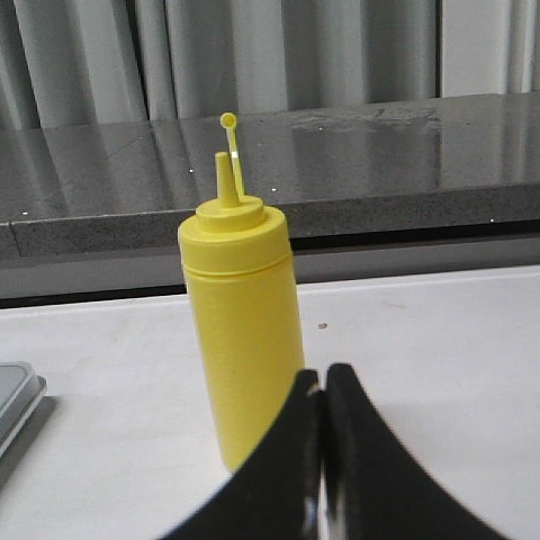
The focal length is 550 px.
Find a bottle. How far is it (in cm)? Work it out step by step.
Pixel: (239, 270)
Opposite edges: (190, 299), (294, 280)
Span in the image = √((294 - 190)² + (299 - 280)²) = 106 px
Actual span ≈ 6.0 cm
Depth = focal length × actual span / span in the image = 550 × 6.0 / 106 = 31.1 cm
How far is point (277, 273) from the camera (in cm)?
30.8
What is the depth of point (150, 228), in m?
0.577
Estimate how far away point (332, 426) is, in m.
0.090
